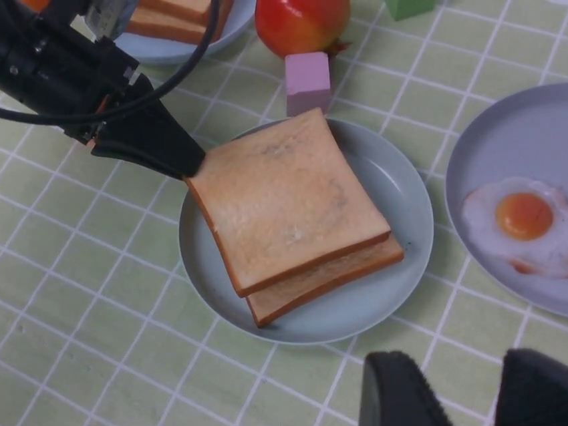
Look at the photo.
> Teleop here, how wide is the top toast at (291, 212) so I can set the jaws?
The physical width of the top toast at (291, 212) comes out to 10.8 centimetres.
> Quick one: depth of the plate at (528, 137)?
Relative to the camera, the plate at (528, 137) sits at a depth of 46.1 centimetres.
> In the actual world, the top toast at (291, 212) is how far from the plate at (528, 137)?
The real-world distance between the top toast at (291, 212) and the plate at (528, 137) is approximately 19.6 centimetres.
